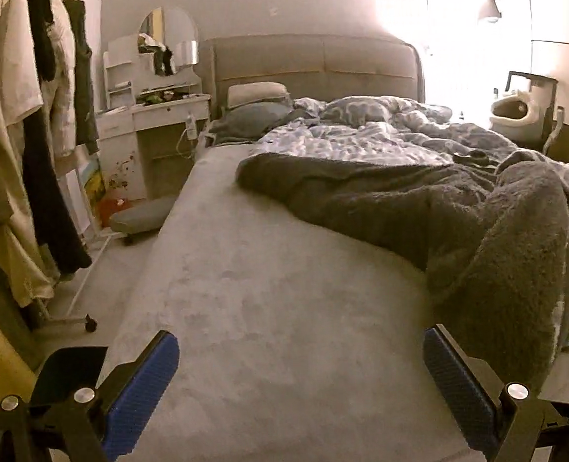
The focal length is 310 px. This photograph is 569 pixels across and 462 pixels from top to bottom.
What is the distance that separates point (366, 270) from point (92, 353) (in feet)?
1.830

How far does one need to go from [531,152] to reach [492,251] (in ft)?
2.224

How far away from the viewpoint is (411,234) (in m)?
0.411

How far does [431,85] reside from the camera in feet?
6.500

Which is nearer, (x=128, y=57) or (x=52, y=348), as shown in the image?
(x=52, y=348)

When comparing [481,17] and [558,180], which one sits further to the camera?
[481,17]

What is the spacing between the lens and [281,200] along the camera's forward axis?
2.150ft

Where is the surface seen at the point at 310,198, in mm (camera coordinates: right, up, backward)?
(51, 64, -585)

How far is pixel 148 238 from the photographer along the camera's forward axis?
5.001 ft

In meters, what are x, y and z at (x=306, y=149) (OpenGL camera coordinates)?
(0.076, 0.290, -1.062)

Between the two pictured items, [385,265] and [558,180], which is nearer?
[558,180]

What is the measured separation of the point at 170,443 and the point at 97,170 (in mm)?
1922

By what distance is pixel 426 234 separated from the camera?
0.383 meters

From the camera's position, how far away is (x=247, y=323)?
347 mm

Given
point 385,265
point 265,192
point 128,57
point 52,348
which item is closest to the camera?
point 385,265

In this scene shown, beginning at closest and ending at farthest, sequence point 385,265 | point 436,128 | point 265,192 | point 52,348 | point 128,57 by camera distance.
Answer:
point 385,265
point 265,192
point 52,348
point 436,128
point 128,57

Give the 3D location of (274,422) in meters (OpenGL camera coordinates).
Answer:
(-0.011, -0.168, -0.231)

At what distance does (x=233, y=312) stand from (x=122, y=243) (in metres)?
1.384

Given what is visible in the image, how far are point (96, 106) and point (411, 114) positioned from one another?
196.2cm

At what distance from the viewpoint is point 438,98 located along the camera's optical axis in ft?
6.606

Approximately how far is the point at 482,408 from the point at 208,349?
299 mm

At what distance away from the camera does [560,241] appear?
187mm

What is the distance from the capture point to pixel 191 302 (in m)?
0.388
